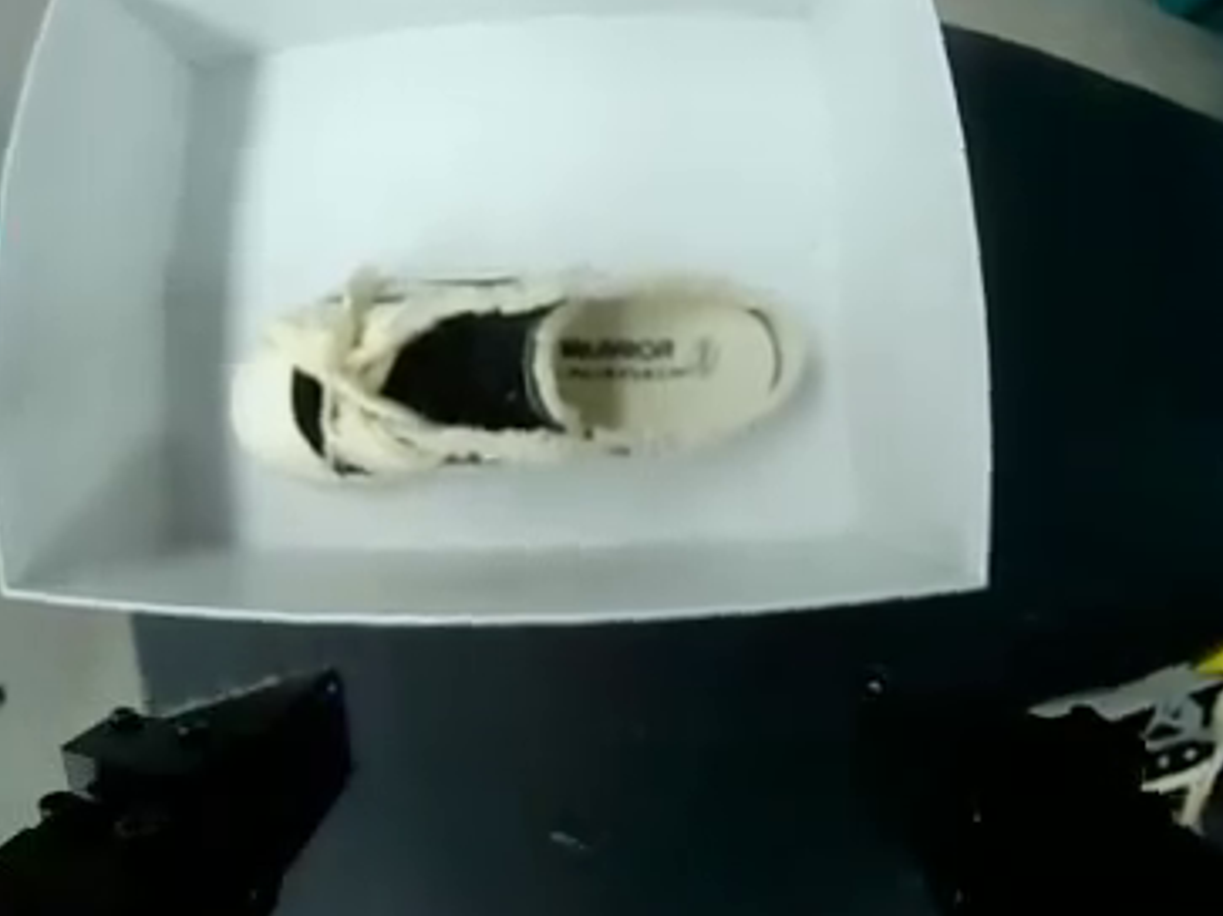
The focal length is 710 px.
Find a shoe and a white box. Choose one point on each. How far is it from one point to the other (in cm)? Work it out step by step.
Shoe: at (389, 382), depth ≈ 29.2 cm
White box: at (614, 62), depth ≈ 34.7 cm
Offset in the image plane ≈ 20.4 cm
Depth offset = 34.7 - 29.2 = 5.5 cm
Total distance = √(offset in the image plane² + depth offset²) = √(20.4² + 5.5²) = 21.1 cm
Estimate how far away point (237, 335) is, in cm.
34.7
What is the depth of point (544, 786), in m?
0.351
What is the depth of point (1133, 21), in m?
1.090
